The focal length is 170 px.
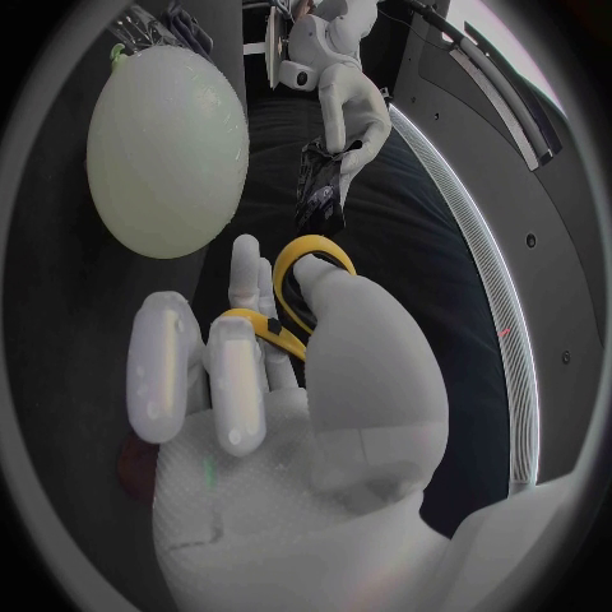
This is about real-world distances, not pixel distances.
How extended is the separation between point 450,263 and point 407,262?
0.427 meters

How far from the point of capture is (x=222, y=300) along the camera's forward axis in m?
0.608

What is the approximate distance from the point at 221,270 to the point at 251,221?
25.7cm

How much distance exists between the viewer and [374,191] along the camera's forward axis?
3.309 ft

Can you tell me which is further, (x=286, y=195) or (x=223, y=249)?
(x=286, y=195)

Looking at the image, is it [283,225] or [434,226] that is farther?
[434,226]

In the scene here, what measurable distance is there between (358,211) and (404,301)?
0.485m

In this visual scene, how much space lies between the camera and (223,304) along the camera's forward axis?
1.979 feet

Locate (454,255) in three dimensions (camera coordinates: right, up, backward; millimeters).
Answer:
(1095, 284, -920)

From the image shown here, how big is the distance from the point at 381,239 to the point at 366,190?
13.72 inches

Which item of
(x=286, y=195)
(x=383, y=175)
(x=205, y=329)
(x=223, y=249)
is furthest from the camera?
(x=383, y=175)

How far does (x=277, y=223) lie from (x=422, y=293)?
799mm

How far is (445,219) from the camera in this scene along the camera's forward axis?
1.050 metres

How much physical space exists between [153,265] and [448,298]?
122.3 centimetres

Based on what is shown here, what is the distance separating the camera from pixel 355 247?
807 millimetres

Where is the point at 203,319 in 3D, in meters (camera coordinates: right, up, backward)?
(-0.358, -0.042, -0.572)

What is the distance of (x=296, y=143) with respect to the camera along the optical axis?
1140mm

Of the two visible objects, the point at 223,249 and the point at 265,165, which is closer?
the point at 223,249

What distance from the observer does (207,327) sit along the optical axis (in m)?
0.550

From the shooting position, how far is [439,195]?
1170mm

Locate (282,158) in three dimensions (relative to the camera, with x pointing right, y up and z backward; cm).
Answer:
(-12.9, 81.1, -102.3)

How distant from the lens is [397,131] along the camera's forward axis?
1.659 metres

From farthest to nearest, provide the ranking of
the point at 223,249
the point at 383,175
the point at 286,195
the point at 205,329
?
the point at 383,175, the point at 286,195, the point at 223,249, the point at 205,329
